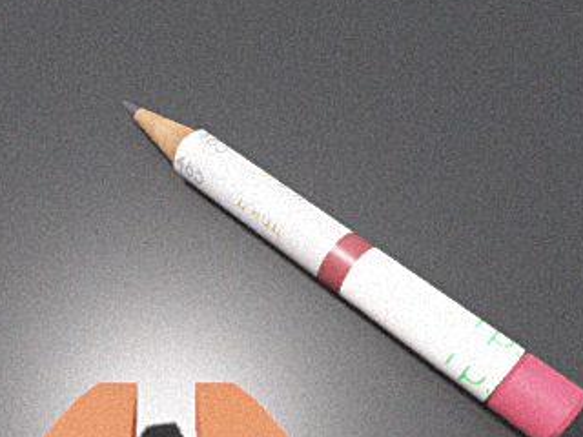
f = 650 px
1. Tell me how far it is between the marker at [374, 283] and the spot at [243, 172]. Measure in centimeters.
~3.6 cm
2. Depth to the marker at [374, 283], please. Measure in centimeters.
~12.5 cm
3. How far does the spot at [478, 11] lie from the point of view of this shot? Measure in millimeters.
~173 mm
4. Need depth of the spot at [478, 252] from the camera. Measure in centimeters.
~13.9 cm
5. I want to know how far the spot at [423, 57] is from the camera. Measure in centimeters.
~16.6 cm
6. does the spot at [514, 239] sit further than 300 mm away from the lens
no
